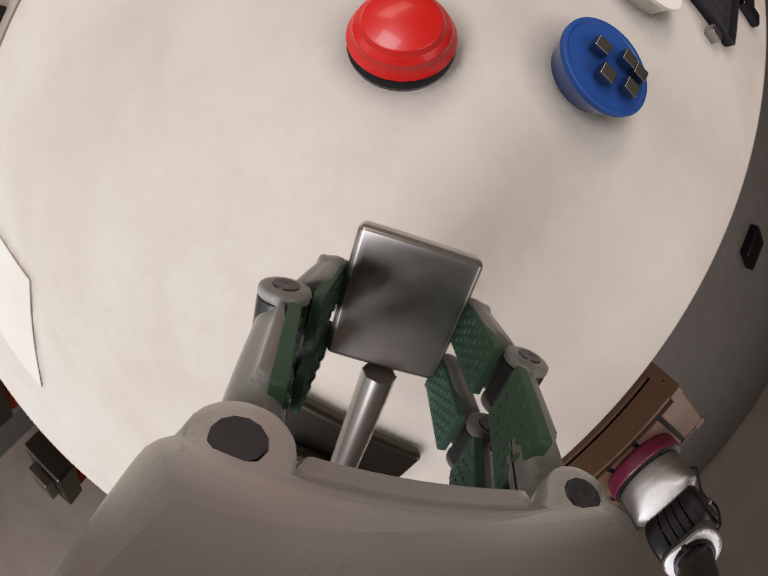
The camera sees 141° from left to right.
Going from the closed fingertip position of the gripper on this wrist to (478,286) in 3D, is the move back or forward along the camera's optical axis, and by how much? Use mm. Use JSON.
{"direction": "forward", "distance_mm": 199}

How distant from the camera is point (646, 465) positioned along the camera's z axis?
0.37m

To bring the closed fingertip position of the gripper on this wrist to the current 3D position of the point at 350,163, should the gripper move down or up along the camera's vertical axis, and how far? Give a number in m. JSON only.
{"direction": "up", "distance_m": 0.147}

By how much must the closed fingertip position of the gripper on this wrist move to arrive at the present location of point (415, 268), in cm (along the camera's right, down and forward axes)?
(1.0, -3.1, -0.8)

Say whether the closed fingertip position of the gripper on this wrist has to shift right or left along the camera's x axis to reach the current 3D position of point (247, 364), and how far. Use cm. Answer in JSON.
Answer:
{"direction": "left", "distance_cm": 2.9}

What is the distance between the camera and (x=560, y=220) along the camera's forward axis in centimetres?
29.9

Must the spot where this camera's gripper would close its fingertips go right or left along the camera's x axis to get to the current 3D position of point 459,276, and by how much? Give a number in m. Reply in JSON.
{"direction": "right", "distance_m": 0.027}

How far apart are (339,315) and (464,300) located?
5.2 cm

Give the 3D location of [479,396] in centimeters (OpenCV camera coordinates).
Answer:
(12.3, 14.0, 37.1)

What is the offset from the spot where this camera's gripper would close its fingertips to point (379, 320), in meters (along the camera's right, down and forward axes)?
(-0.004, -0.010, 0.001)

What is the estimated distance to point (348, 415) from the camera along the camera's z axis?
141mm

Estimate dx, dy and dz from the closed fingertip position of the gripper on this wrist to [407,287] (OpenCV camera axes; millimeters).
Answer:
(7, -24, -5)

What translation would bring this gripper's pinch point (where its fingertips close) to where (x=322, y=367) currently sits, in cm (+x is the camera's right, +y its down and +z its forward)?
(-7.7, 7.2, 23.6)

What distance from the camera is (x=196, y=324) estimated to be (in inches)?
13.82

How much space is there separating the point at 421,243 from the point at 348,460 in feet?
0.38

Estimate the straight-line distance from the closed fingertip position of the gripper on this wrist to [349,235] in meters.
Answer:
0.20

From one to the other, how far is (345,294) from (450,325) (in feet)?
0.15

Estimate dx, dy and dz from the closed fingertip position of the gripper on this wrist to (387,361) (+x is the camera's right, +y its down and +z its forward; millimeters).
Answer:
(-1, 9, 8)

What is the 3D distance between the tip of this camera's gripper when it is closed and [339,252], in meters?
0.21

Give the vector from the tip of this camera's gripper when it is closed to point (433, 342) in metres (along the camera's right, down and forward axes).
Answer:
(0.019, 0.000, 0.004)
